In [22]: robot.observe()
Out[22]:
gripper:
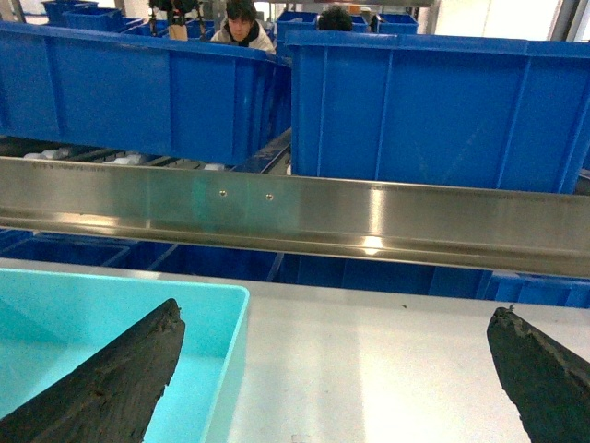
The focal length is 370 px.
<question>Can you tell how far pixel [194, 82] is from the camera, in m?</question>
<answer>0.548m</answer>
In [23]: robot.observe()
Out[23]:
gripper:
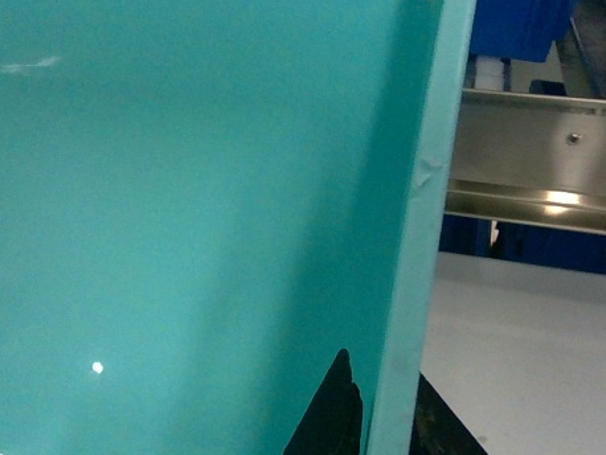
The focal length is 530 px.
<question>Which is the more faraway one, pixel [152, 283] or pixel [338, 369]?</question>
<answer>pixel [152, 283]</answer>
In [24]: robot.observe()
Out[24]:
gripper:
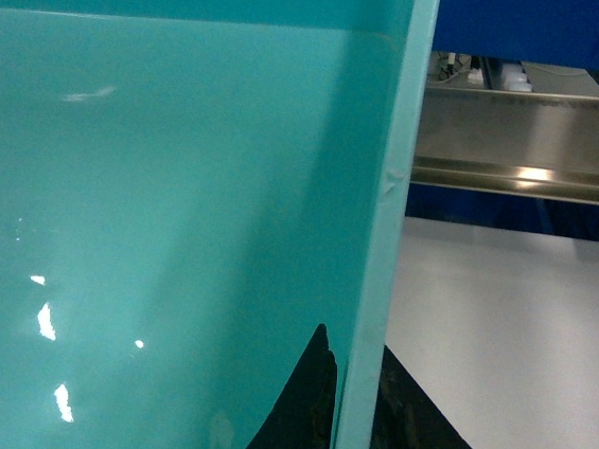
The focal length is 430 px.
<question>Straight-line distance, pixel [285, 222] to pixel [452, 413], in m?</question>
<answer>0.278m</answer>
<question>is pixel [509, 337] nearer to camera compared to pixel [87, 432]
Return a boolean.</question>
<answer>false</answer>
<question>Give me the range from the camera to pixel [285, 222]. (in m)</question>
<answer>0.165m</answer>
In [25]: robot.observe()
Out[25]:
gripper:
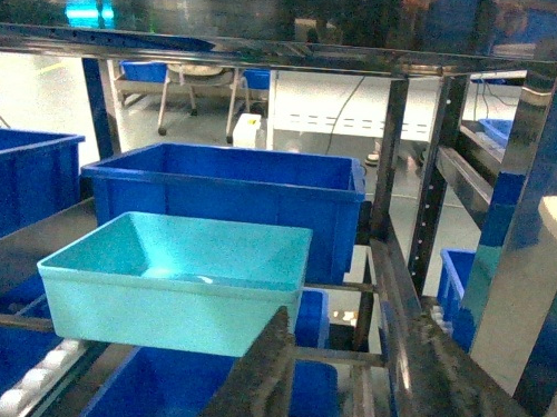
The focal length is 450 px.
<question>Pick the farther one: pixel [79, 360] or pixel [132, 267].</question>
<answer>pixel [132, 267]</answer>
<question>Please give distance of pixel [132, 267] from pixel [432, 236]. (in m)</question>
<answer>0.637m</answer>
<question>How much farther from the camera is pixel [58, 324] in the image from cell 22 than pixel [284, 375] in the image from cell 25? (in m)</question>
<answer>0.323m</answer>
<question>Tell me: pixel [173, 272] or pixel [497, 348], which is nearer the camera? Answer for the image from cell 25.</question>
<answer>pixel [497, 348]</answer>
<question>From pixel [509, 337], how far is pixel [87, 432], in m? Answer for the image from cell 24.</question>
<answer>0.373m</answer>
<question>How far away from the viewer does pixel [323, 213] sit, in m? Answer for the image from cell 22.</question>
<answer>0.437m</answer>
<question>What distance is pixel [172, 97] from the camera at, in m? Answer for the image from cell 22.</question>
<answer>0.562m</answer>
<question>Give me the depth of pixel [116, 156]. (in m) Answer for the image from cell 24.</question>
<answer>0.178m</answer>
